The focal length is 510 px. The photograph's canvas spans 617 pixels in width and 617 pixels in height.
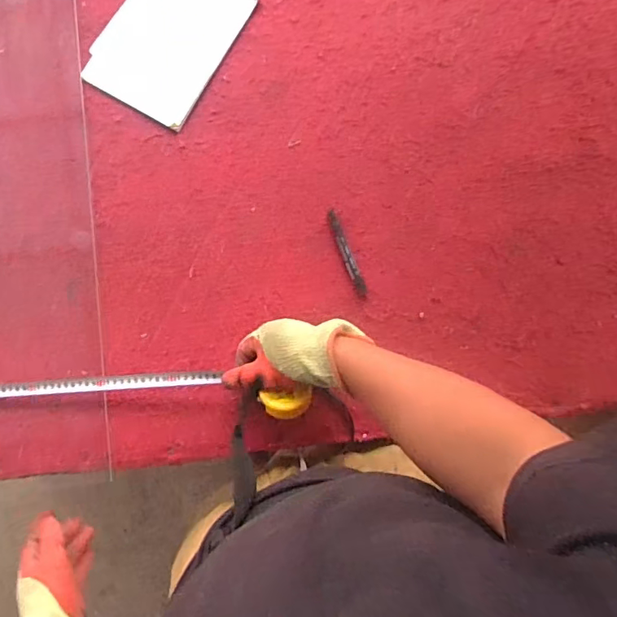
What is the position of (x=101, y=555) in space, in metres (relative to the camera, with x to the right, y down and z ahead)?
(-0.610, 0.718, 1.444)

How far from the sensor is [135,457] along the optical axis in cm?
68.4

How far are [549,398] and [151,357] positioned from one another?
22.04 inches

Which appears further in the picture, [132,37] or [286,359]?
[132,37]

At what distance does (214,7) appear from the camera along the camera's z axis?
29.57 inches

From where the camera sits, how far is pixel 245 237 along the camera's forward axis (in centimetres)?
73.2

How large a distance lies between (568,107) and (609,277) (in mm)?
268

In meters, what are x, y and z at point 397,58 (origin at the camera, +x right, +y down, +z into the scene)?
(0.133, -0.390, 0.793)

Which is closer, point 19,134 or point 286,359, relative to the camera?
point 286,359

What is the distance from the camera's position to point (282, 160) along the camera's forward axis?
754 millimetres

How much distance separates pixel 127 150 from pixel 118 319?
257 mm

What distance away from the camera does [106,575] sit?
1437mm

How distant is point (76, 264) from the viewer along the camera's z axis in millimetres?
690

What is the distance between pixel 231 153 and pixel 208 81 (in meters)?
0.119

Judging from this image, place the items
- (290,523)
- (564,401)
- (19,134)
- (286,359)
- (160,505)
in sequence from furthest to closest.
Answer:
1. (160,505)
2. (564,401)
3. (19,134)
4. (286,359)
5. (290,523)

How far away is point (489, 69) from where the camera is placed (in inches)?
31.91

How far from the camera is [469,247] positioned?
2.530ft

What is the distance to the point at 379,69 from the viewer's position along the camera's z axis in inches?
30.89

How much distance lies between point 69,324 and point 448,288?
0.545 metres

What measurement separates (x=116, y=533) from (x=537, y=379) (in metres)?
1.244

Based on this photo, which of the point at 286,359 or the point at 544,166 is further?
the point at 544,166

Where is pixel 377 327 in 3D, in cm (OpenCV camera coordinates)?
(9.1, 2.5, 74.0)

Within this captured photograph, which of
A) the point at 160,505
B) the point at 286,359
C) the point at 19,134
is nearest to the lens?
the point at 286,359
